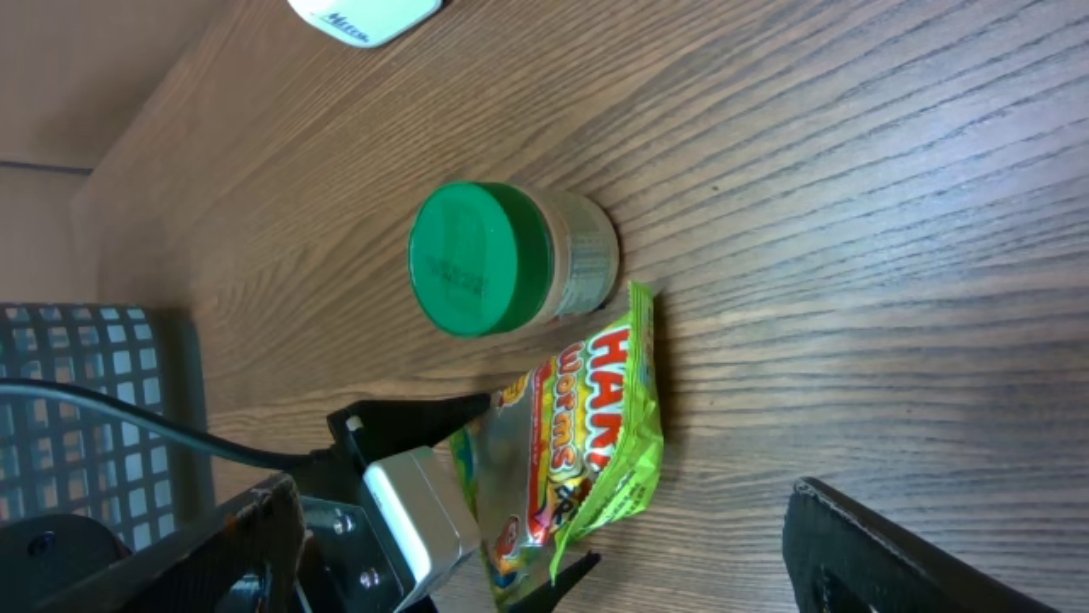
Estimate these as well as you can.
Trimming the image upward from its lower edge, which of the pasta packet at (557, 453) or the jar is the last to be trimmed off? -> the jar
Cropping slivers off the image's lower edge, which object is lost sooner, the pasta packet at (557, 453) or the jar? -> the pasta packet
